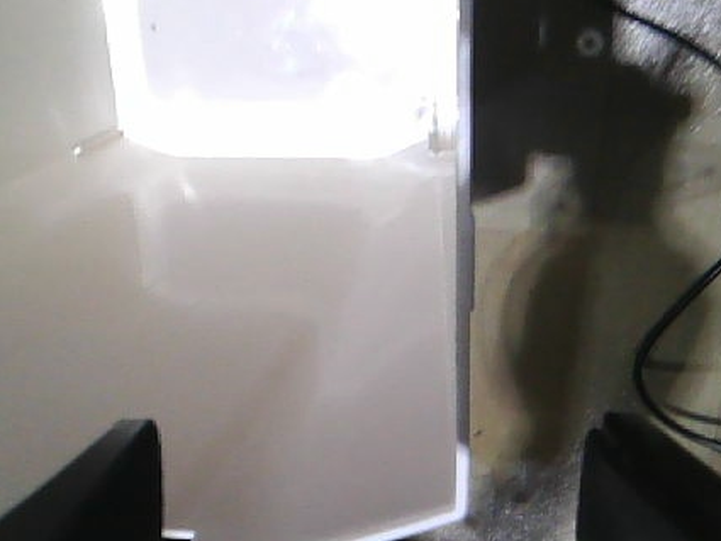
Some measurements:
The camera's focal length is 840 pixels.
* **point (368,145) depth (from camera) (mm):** 674
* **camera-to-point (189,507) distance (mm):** 251
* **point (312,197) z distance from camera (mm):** 575
